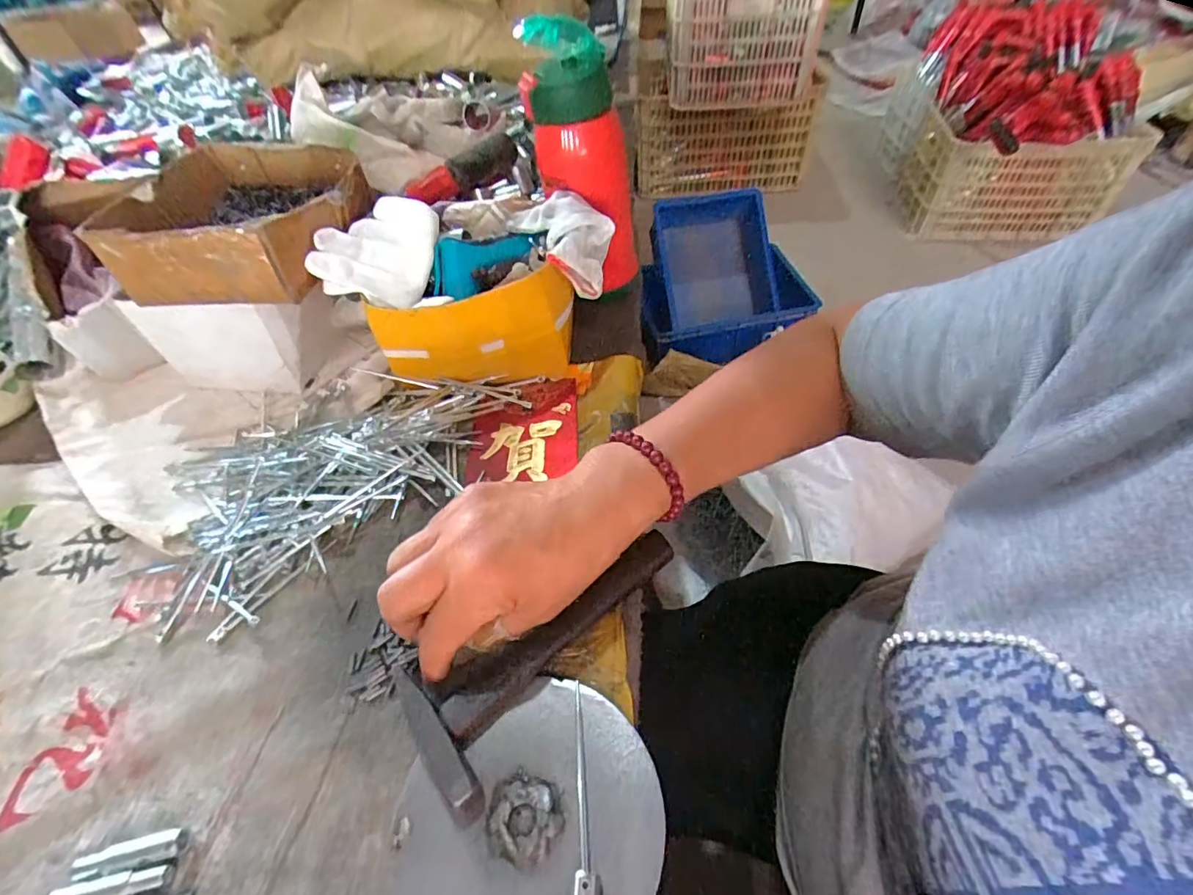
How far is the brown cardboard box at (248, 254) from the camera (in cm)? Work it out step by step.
Opposite edges: (77, 227), (353, 221)
Physical size ≈ 23.0 cm
Size in pixels = sqrt((353 - 77)^2 + (227 - 221)^2) = 276 px
Focal length ≈ 520 px
Distance = focal length * physical size / size in pixels = 520 * 23.0 / 276 = 43.3 cm
